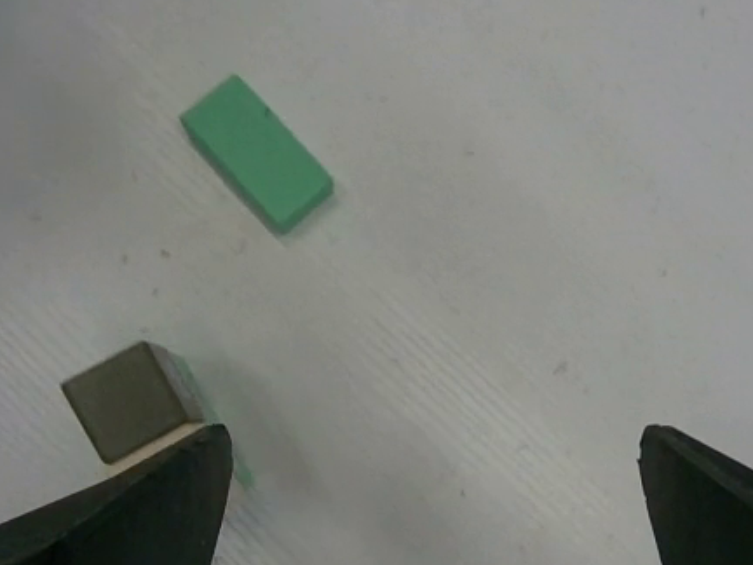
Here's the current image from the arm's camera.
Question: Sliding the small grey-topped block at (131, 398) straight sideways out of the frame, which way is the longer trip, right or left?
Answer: right

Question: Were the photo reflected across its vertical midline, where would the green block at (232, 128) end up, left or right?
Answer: right

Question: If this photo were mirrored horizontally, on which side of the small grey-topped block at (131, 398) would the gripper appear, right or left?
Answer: left

